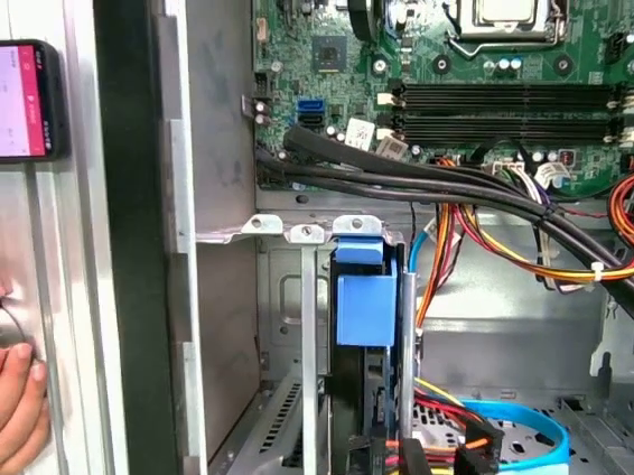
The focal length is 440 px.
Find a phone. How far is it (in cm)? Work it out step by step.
Position in the image: (34, 118)
Edges: (34, 40), (34, 160)
Size in the image = 160 − 40 = 120 px
Physical size ≈ 7.9 cm
Depth = focal length × physical size / size in the image = 440 × 7.9 / 120 = 29.0 cm
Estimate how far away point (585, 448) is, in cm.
26.5
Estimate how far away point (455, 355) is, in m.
0.323
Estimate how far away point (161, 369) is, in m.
0.152
